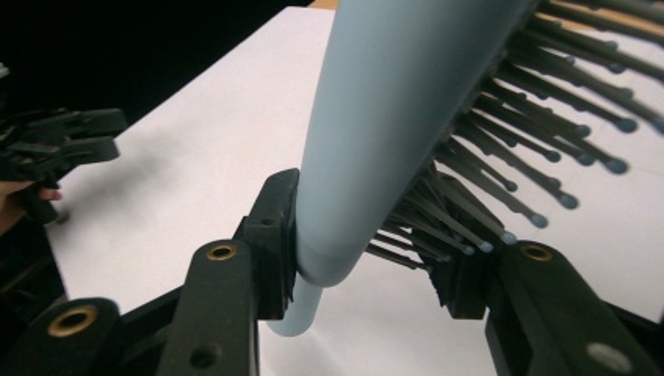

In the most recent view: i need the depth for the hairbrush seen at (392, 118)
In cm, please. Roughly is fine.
Approximately 5 cm.
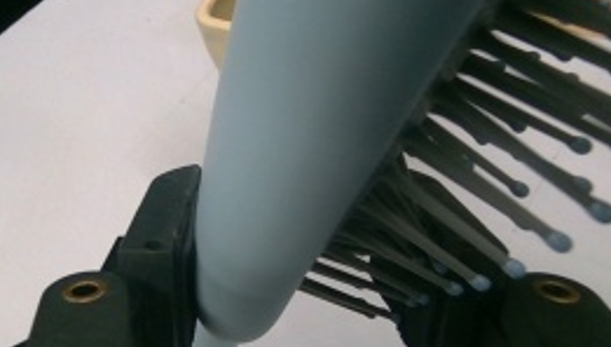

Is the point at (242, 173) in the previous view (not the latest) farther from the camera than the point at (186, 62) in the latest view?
No.
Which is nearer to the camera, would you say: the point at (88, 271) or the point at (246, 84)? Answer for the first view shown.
The point at (88, 271).
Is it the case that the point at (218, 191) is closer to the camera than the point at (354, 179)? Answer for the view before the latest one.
No.
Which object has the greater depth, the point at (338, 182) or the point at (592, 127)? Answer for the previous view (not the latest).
The point at (592, 127).
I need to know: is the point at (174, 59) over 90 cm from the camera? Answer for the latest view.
No.
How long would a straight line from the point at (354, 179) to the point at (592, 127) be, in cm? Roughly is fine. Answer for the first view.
Approximately 27 cm.
